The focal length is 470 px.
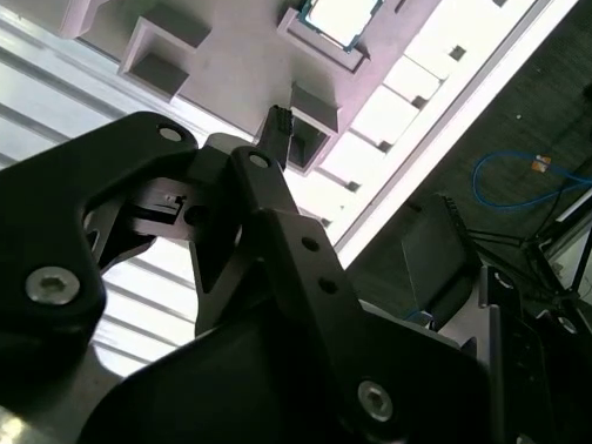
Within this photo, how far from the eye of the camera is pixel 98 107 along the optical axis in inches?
12.88

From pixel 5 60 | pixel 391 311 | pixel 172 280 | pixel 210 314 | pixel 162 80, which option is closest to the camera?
pixel 210 314

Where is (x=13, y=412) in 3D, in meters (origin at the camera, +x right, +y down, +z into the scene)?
(-0.034, 0.023, 0.058)

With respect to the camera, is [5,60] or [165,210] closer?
[165,210]

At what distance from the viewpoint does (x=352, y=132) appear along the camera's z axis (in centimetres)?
32.8

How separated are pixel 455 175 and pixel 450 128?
1.067 metres

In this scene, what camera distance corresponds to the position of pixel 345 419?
0.061m

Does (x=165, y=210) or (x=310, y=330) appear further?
(x=165, y=210)

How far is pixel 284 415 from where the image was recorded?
6.6cm

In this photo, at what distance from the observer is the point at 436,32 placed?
285 mm

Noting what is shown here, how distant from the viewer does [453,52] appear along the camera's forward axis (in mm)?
292

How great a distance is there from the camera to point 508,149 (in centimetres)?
126.5

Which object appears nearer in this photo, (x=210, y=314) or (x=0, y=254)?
(x=0, y=254)

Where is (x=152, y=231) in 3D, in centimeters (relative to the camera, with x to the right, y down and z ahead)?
(-3.4, 0.2, 11.1)

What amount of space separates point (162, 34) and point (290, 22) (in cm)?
7.4

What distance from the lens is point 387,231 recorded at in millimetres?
1448

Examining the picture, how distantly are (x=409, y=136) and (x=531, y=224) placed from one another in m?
1.260

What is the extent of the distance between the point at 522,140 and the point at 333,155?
110.1 cm

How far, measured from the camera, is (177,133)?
108 mm

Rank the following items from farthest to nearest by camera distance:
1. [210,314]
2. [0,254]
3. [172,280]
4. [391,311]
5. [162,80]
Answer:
[391,311] → [172,280] → [162,80] → [210,314] → [0,254]

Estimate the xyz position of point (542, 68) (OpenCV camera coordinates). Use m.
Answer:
(0.626, -0.390, 1.125)

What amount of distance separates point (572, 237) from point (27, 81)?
1.333 m

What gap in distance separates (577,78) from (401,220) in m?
0.612
